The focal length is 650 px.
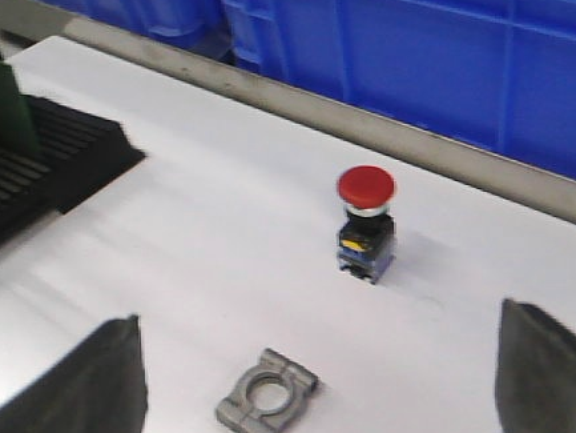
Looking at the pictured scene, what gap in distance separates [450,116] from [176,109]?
27.0 cm

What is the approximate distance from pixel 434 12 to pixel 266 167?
0.195 m

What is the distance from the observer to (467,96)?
1.584 ft

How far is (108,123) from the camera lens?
0.562m

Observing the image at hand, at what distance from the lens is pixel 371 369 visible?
40.9cm

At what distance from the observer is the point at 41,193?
51.8 cm

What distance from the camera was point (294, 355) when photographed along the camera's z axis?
0.421 m

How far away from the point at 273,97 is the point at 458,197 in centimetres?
20.1

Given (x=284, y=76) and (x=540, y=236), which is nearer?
(x=540, y=236)

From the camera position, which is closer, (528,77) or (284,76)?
(528,77)

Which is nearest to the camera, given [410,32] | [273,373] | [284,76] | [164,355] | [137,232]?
[273,373]

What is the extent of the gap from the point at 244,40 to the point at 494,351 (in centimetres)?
34.9

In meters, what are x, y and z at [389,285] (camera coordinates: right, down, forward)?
(0.070, 0.048, 0.456)

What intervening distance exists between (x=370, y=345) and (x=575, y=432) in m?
0.339

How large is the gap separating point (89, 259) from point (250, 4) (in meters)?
0.247

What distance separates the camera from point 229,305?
454 mm

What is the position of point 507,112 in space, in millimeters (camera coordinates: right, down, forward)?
(160, -75, 470)

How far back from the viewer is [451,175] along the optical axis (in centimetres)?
53.4

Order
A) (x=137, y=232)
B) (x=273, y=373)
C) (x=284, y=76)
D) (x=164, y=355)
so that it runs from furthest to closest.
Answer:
(x=284, y=76) → (x=137, y=232) → (x=164, y=355) → (x=273, y=373)

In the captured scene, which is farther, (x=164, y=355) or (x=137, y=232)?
(x=137, y=232)

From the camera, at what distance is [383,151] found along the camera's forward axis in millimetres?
564

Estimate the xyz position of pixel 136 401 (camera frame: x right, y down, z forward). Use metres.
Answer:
(-0.025, 0.031, 0.112)

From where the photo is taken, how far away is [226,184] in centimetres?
54.8
